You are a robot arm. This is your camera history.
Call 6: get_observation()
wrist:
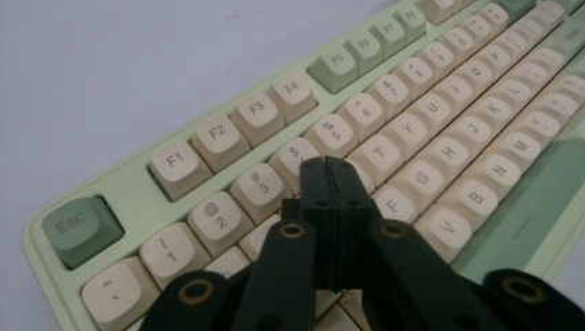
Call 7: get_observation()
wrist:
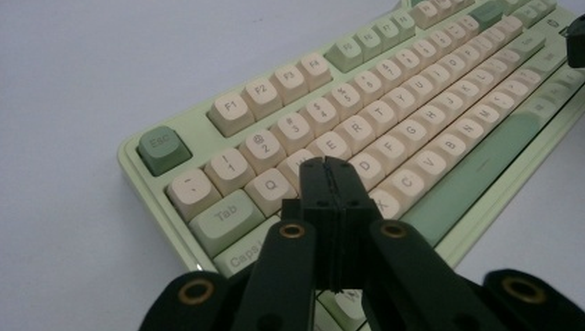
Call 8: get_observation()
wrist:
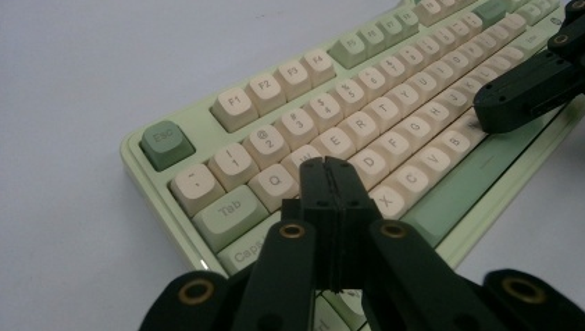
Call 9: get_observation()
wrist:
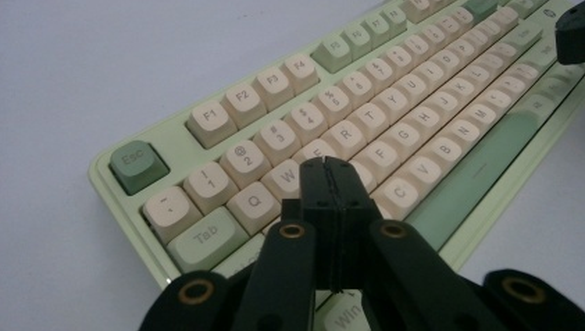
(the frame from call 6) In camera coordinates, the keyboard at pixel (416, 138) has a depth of 13.0 centimetres.
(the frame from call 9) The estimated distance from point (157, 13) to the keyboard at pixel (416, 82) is 21.1 centimetres.
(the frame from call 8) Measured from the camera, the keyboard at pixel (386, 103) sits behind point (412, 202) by 2.9 centimetres.
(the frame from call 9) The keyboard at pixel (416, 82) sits 17.4 centimetres from the camera.
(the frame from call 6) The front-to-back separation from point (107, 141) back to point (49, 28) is 4.4 centimetres.
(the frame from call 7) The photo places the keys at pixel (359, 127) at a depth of 16.0 centimetres.
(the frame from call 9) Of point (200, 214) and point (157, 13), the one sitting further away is point (157, 13).
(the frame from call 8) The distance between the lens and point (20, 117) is 18.3 centimetres.
